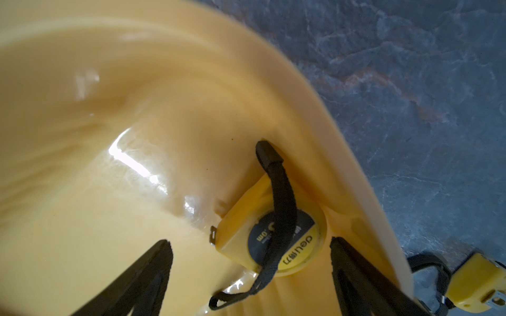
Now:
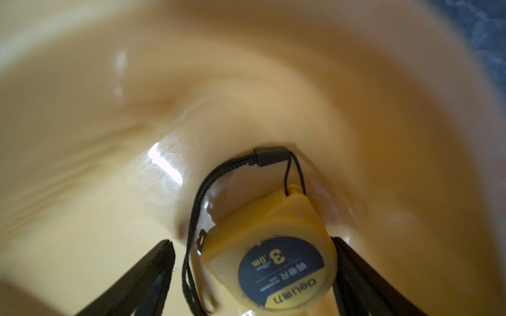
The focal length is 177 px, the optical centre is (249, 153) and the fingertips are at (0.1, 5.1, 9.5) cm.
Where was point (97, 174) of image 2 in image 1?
[58, 176]
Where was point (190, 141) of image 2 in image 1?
[149, 136]
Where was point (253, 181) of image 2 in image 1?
[212, 167]
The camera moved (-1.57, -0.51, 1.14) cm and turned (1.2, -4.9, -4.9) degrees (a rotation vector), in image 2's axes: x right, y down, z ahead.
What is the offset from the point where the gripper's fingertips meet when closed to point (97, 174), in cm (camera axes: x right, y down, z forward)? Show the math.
In image 1: (58, 176)
Lens distortion: small, but non-square pixels can throw off triangulation
Depth by eye ≈ 9.1 cm
Right of the camera = (x − centre x) × depth ÷ focal length = (97 − 249) × 9.1 ÷ 177 = -7.8 cm
Down from the camera = (y − centre y) × depth ÷ focal length = (174 − 153) × 9.1 ÷ 177 = 1.1 cm
Offset = (right, down, depth) − fingertips = (-7.8, 1.1, 9.1) − (0.1, 5.1, 9.5) = (-7.9, -4.0, -0.4) cm
Between the fingers? no
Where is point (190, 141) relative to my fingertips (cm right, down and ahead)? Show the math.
In image 1: (149, 136)
Lens distortion: small
With the camera's turn undone = (149, 136) rotated by (-1.2, 4.9, 4.9) degrees = (170, 133)
Parallax in x = 170 − 190 = -20 px
Pixels from centre = 170 − 249 = -79 px
Depth = (focal length × move right − pixels from centre × move ahead) ÷ parallax = (177 × (-1.57) − (-79) × 1.14) ÷ (-20) = (-277.89 − (-90.06)) ÷ (-20) = -187.83 ÷ (-20) = 9.4 cm
Right of the camera = (x − centre x) × depth ÷ focal length = (190 − 249) × 9.4 ÷ 177 = -3.1 cm
Down from the camera = (y − centre y) × depth ÷ focal length = (141 − 153) × 9.4 ÷ 177 = -0.6 cm
Offset = (right, down, depth) − fingertips = (-3.1, -0.6, 9.4) − (0.1, 5.1, 9.5) = (-3.2, -5.7, -0.1) cm
Between the fingers? no
